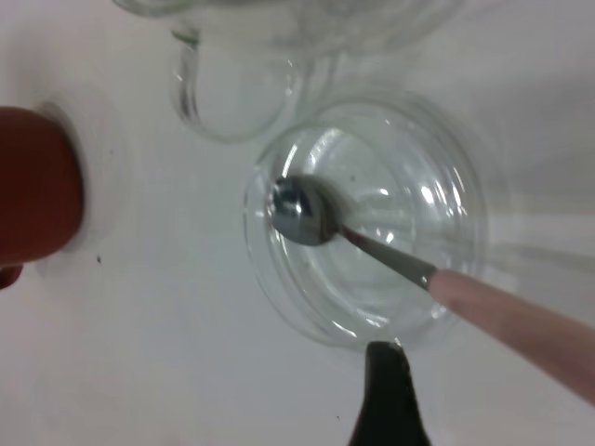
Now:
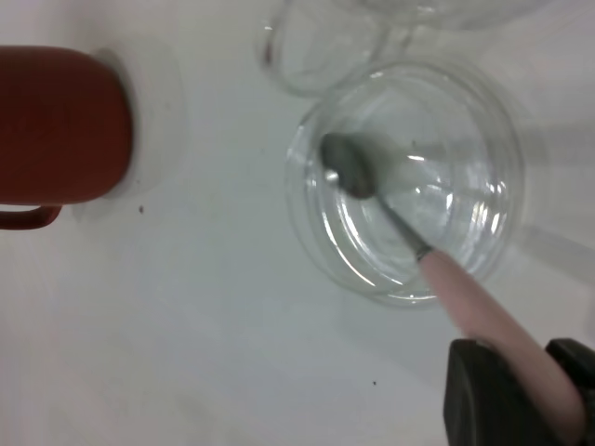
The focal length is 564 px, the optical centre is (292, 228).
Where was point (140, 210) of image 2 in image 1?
[98, 260]
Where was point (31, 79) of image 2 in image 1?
out of view
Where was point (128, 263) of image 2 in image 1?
[93, 314]
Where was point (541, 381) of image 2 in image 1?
on the gripper
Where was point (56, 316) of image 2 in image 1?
[33, 375]
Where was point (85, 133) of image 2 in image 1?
[30, 190]
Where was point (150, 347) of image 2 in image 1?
[123, 399]
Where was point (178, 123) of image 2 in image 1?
[122, 169]
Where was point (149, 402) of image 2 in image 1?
out of view
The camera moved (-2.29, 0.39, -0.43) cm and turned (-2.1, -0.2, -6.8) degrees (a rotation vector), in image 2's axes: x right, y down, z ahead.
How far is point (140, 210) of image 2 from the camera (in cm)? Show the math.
Same point in image 1: (98, 260)
Lens distortion: small
With the camera's turn undone = (98, 260) rotated by (2.1, 0.2, 6.8) degrees = (99, 216)
Disparity in x = 99 - 140 = -41 px
Pixels from centre = 99 - 292 = -193 px
Depth = (focal length * move right - pixels from centre * move ahead) / disparity = (564 * (-2.29) - (-193) * (-0.43)) / (-41) = (-1291.56 - 82.99) / (-41) = -1374.55 / (-41) = 33.5 cm
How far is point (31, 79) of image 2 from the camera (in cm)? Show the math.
Same point in image 1: out of view, so can't triangulate
Depth: about 29.6 cm
